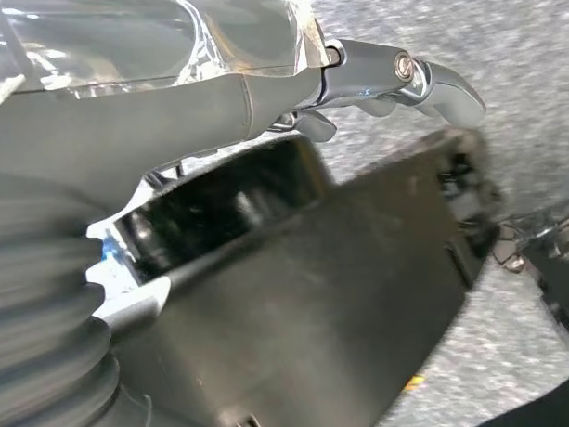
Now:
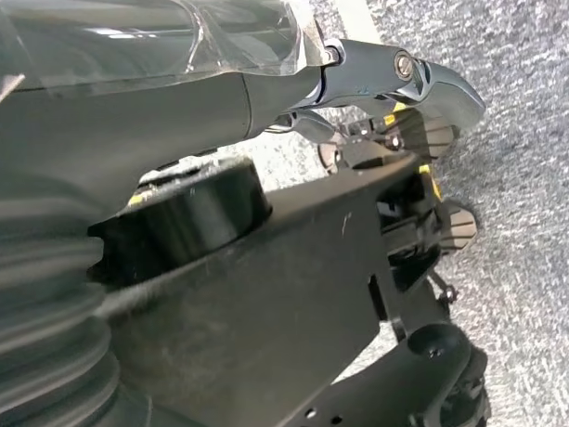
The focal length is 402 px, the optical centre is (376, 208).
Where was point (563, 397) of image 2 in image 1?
out of view
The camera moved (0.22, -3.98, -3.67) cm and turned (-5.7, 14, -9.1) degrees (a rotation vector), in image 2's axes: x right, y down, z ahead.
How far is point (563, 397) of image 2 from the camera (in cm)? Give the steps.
In image 1: out of view, so can't triangulate
Depth ≈ 84.2 cm
